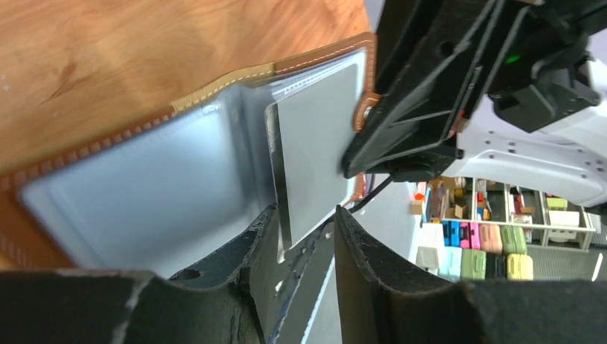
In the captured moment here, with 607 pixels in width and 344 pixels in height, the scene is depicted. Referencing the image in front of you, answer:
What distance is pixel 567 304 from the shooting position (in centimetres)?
3.2

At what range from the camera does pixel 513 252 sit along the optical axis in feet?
12.077

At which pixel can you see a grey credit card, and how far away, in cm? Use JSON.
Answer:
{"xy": [312, 153], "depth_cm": 14.7}

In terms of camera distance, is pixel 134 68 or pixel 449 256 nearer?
pixel 134 68

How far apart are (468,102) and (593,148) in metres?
0.219

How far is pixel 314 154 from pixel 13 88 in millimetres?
143

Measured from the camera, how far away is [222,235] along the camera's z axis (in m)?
0.136

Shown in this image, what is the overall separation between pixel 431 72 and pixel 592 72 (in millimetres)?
218

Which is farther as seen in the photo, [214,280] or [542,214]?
[542,214]

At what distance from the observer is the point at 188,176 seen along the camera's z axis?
0.369ft

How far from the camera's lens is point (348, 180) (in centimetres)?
18.3

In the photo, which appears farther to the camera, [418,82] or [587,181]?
[587,181]

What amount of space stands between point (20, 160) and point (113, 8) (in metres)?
0.100

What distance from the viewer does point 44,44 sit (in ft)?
0.527

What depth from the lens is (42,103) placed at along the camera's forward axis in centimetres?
15.9

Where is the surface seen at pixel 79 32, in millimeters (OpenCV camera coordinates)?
(-120, -75, 174)

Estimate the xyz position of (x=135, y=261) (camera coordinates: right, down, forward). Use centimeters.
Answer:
(-5.8, 3.1, 11.0)

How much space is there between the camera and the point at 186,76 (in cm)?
23.5
